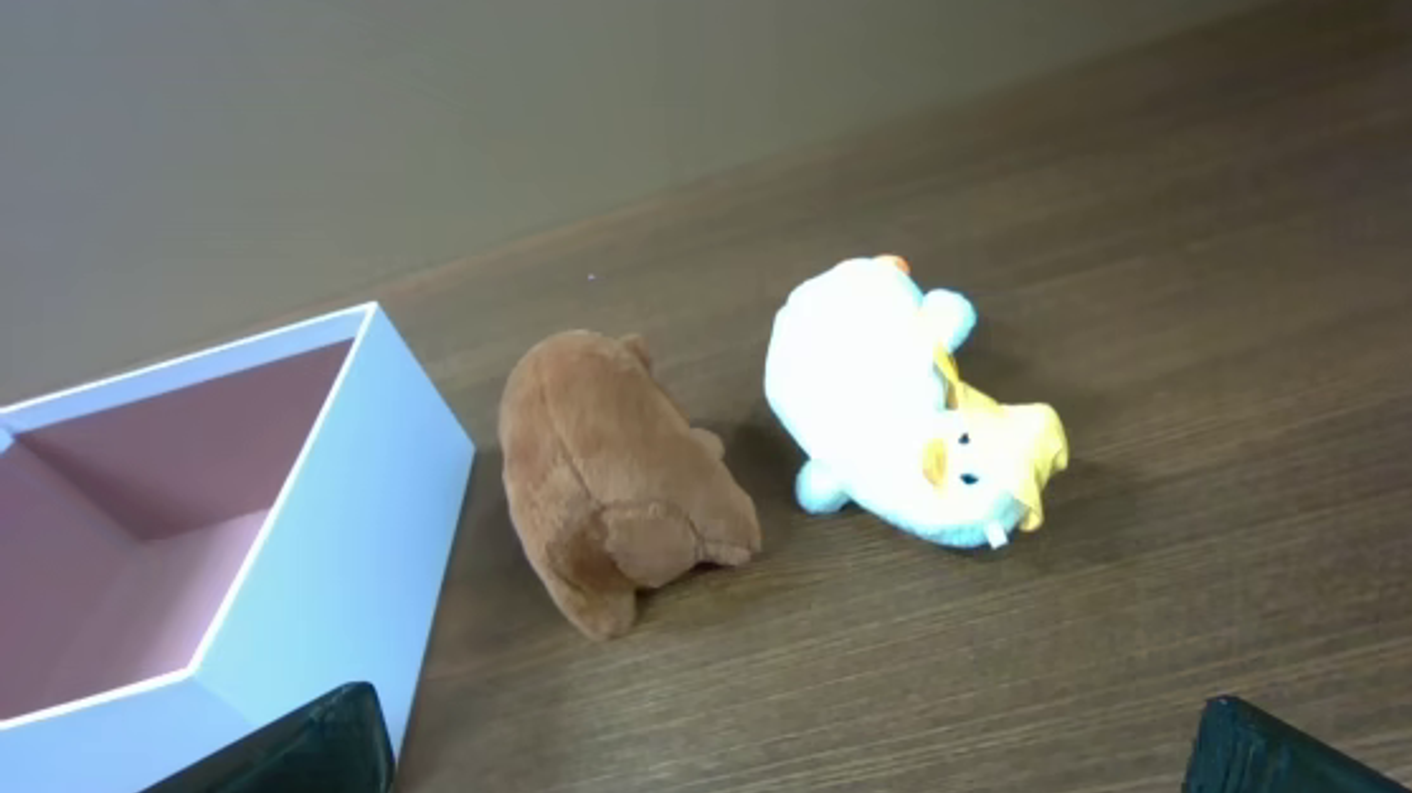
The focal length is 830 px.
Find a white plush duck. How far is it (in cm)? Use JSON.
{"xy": [944, 457], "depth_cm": 27.8}
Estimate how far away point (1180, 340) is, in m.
0.358
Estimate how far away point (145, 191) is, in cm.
54.1
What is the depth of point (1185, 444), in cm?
31.4
